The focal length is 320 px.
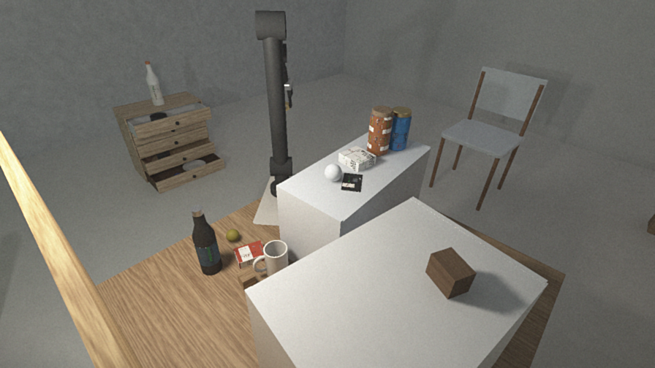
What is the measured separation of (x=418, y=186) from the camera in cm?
112.0

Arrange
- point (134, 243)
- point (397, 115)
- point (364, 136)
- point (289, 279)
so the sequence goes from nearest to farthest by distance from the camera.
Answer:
point (289, 279) < point (397, 115) < point (364, 136) < point (134, 243)

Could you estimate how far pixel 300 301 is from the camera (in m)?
0.54

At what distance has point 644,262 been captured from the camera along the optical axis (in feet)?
6.28

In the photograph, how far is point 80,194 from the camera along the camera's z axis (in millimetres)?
2286

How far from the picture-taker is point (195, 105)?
2.52 metres

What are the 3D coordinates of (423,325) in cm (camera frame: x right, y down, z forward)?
(15.4, 22.6, 50.9)

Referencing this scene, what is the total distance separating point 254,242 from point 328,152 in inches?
76.58

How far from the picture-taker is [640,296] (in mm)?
1715

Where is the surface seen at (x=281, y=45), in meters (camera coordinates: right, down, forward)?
(-0.134, -0.400, 0.919)

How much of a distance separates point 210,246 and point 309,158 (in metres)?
1.98

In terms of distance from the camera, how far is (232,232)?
3.354ft

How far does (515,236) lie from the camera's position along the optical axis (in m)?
2.07

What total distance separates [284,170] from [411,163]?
460mm

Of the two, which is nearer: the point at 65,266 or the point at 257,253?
the point at 65,266

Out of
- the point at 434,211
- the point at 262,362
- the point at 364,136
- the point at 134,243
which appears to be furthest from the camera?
the point at 134,243

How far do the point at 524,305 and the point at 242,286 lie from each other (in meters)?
0.68

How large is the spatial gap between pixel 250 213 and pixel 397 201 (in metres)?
0.53

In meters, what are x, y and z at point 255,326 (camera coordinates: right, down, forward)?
(-0.132, 0.263, 0.586)

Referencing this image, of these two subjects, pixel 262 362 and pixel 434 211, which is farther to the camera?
pixel 434 211

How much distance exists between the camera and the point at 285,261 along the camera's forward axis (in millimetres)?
910

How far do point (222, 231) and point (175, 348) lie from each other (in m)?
0.40
